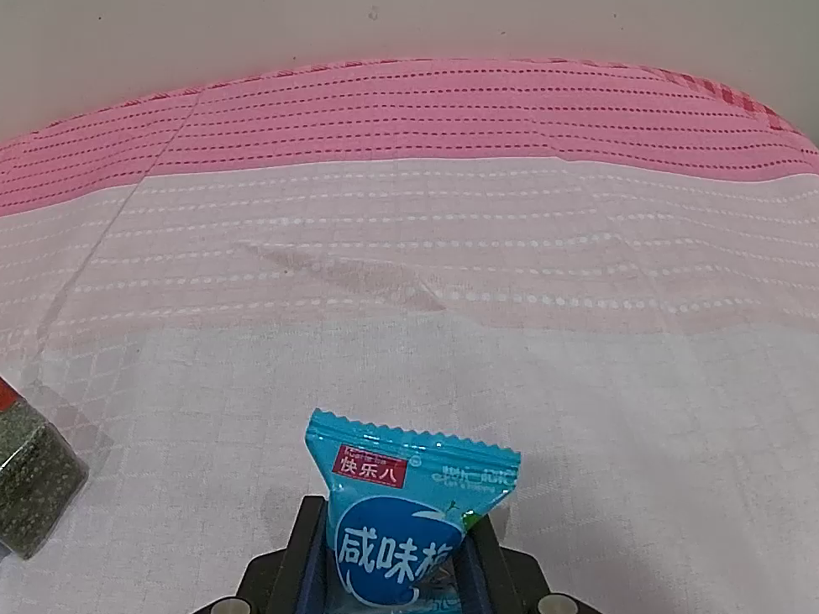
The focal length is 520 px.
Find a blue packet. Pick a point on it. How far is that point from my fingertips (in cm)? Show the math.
Where the fingertips would meet: at (395, 524), depth ≈ 12.9 cm
Blue packet: at (404, 494), depth ≈ 10.2 cm
Forward = object depth − fingertip depth = 10.2 − 12.9 = -2.7 cm
Right of the fingertips ≈ 0.2 cm
Down from the fingertips ≈ -1.4 cm
Straight-line distance = √(forward² + right² + down²) = √((-2.7)² + 0.2² + (-1.4)²) = 3.0 cm
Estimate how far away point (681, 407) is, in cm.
14.8
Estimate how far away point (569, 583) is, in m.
0.117
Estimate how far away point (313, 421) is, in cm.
11.2
